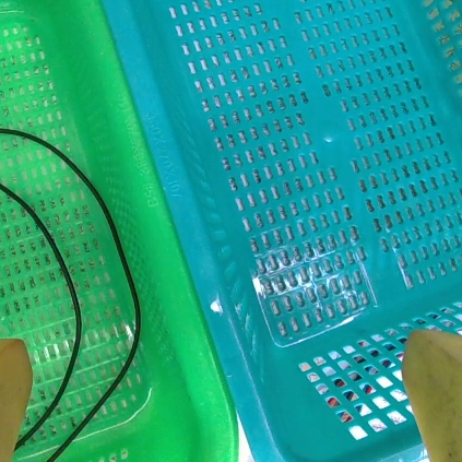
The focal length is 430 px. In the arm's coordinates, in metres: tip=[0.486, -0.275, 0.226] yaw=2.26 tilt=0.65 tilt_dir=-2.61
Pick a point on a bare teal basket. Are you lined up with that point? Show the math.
Bare teal basket: pixel (324, 156)
Spot straight below the gripper: (189, 318)
Offset right in the image: about 0.105 m
Offset up in the image: about 0.104 m
Image right, in the arm's axes = (cos(yaw), sin(yaw)) = (cos(2.26), sin(2.26)) = (-0.636, 0.772)
Image up, in the arm's axes = (-sin(yaw), cos(yaw)) = (-0.772, -0.636)
Move = offset right * image right + offset up * image up = 0.105 * (-0.636, 0.772) + 0.104 * (-0.772, -0.636) = (-0.147, 0.015) m
Target = tip + move = (0.486, -0.275) + (-0.147, 0.015) = (0.339, -0.260) m
Distance to move = sqrt((-0.147)^2 + 0.015^2) = 0.148 m
Lined up (within 0.02 m)? 0.148 >= 0.02, so no
